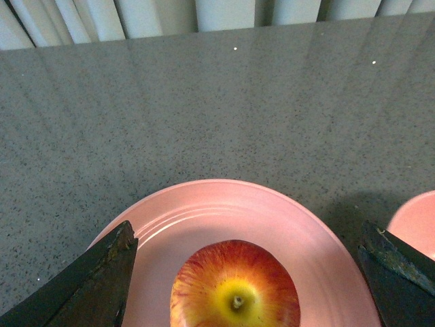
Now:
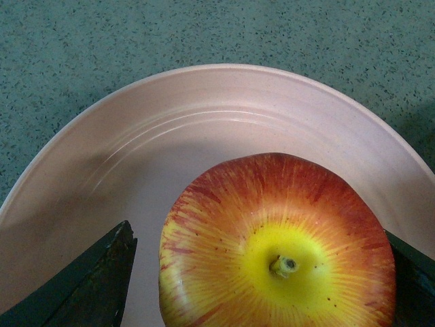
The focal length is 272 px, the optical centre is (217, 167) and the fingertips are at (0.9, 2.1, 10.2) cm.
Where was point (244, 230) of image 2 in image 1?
[215, 283]
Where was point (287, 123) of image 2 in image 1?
[254, 215]
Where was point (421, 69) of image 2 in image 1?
[345, 170]
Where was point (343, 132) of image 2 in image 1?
[290, 220]
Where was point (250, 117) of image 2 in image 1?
[229, 212]
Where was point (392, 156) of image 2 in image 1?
[320, 236]
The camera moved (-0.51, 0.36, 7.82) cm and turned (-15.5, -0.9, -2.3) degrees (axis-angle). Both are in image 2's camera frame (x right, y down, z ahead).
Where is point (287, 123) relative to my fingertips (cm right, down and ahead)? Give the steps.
In image 1: (254, 215)
Lens distortion: small
With the camera's turn undone = (254, 215) rotated by (15.5, 0.9, 2.3) degrees = (257, 142)
Shift in x = 257 − 287 = -30 px
Pixels from centre = 257 − 217 = 40 px
Depth = (focal length × move right − pixels from centre × move ahead) ÷ shift = (272 × (-0.51) − 40 × 7.82) ÷ (-30) = (-138.72 − 312.8) ÷ (-30) = -451.52 ÷ (-30) = 15.1 cm
Right of the camera = (x − centre x) × depth ÷ focal length = (287 − 217) × 15.1 ÷ 272 = 3.9 cm
Down from the camera = (y − centre y) × depth ÷ focal length = (123 − 167) × 15.1 ÷ 272 = -2.4 cm
From the fingertips = (right, down, depth) − fingertips = (3.9, -2.4, 15.1) − (0.9, 2.1, 10.2) = (3.0, -4.5, 4.9) cm
Is that point where the fingertips would close? no
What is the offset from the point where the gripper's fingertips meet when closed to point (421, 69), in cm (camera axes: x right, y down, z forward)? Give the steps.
In image 1: (345, 170)
Lens distortion: small
With the camera's turn undone = (345, 170) rotated by (15.5, 0.9, 2.3) degrees = (356, 100)
Shift in x = 356 − 421 = -65 px
Pixels from centre = 356 − 217 = 139 px
Depth = (focal length × move right − pixels from centre × move ahead) ÷ shift = (272 × (-0.51) − 139 × 7.82) ÷ (-65) = (-138.72 − 1086.98) ÷ (-65) = -1225.7 ÷ (-65) = 18.9 cm
Right of the camera ≈ 14.3 cm
Down from the camera ≈ -6.9 cm
From the fingertips = (right, down, depth) − fingertips = (14.3, -6.9, 18.9) − (0.9, 2.1, 10.2) = (13.4, -9.0, 8.7) cm
Is that point where the fingertips would close? no
